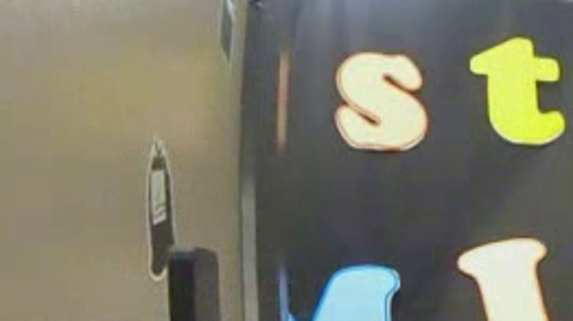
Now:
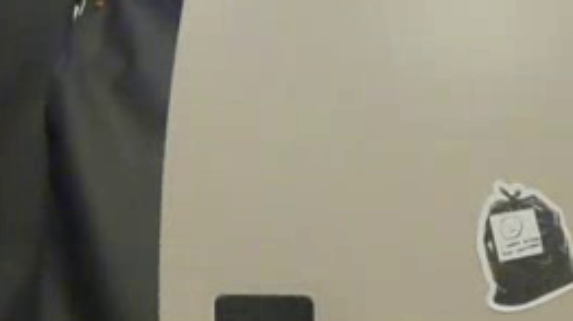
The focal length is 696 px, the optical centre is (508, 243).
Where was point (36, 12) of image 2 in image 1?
out of view
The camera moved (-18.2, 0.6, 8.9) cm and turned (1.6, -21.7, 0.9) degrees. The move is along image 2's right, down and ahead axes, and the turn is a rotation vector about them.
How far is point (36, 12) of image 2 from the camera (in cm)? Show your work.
Same point in image 1: out of view, so can't triangulate
Depth ≈ 87.7 cm
